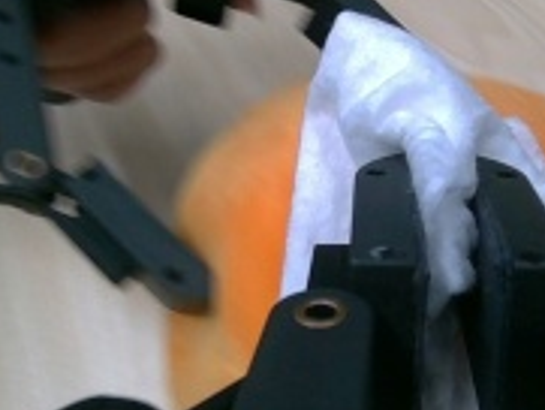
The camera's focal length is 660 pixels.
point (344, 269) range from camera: 8.0 cm
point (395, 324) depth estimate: 7.1 cm
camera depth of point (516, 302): 6.8 cm
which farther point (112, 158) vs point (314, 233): point (112, 158)
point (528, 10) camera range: 28.1 cm
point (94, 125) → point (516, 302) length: 25.7 cm
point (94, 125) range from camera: 29.9 cm
